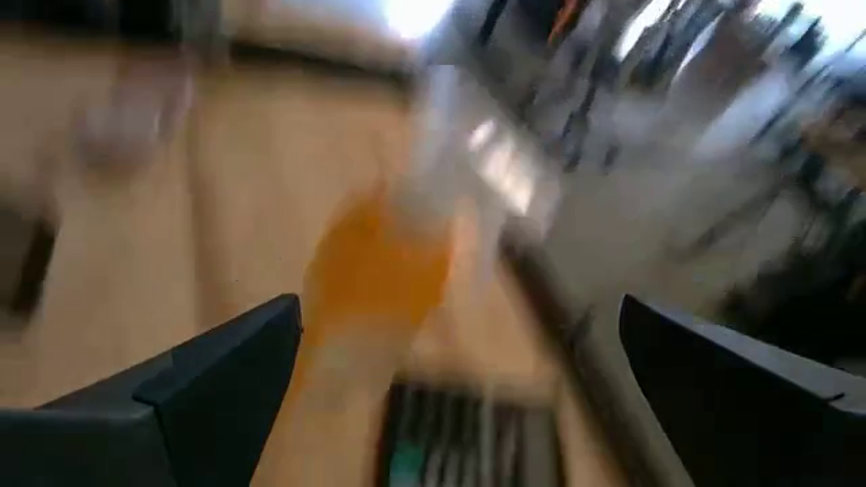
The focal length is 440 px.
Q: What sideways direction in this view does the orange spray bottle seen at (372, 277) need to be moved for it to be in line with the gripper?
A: Right
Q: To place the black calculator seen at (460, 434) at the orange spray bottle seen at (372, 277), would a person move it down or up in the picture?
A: Up
